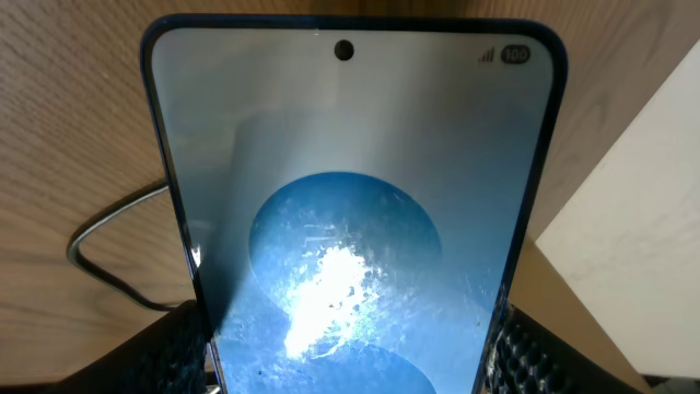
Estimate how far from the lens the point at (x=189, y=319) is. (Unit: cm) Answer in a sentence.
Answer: The range from the camera to the point at (x=189, y=319) is 8.3 centimetres.
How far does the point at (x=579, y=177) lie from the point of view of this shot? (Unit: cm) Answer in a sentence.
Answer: The camera sees the point at (x=579, y=177) at a depth of 60.9 centimetres.
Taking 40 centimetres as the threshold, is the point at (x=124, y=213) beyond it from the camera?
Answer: No
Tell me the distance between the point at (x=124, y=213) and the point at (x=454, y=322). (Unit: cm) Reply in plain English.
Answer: Straight-line distance, the point at (x=124, y=213) to the point at (x=454, y=322): 19.6 centimetres.
